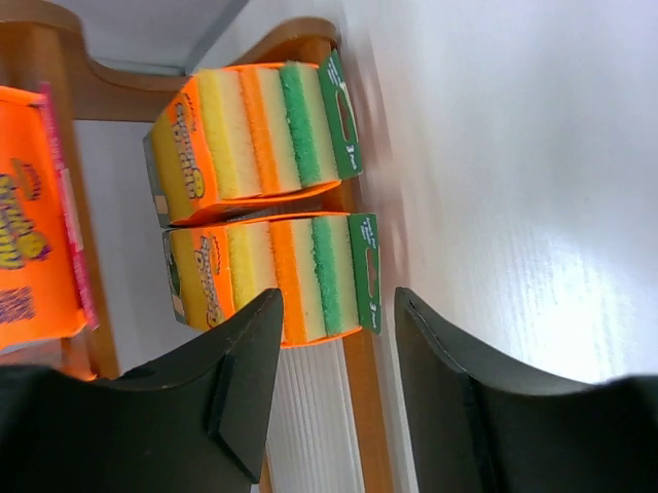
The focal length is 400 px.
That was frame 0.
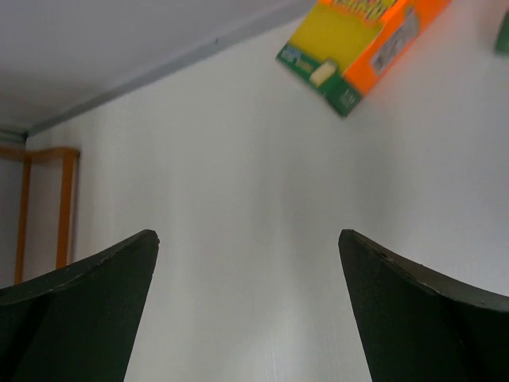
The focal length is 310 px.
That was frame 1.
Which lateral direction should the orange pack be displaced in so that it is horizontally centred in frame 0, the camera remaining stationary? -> Right.
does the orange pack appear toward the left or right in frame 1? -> Right.
